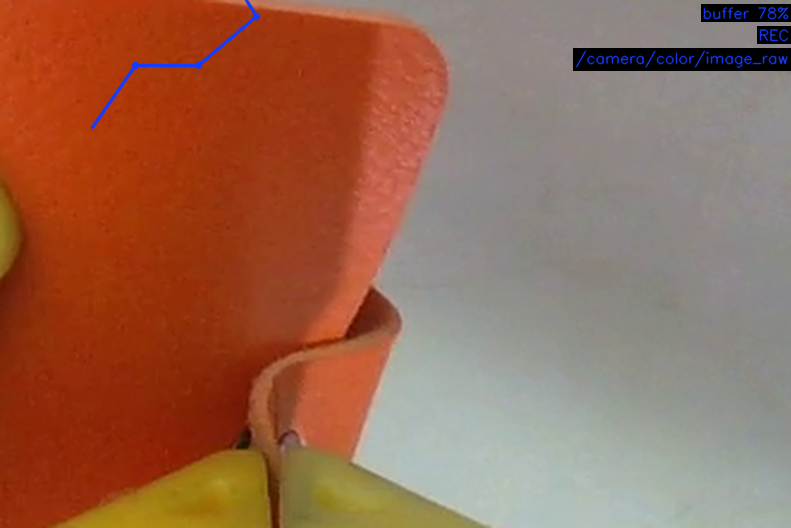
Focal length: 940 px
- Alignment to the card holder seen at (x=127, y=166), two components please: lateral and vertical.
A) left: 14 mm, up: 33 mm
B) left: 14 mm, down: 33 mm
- A) left: 14 mm, up: 33 mm
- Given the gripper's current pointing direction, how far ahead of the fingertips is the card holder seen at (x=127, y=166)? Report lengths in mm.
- 8 mm
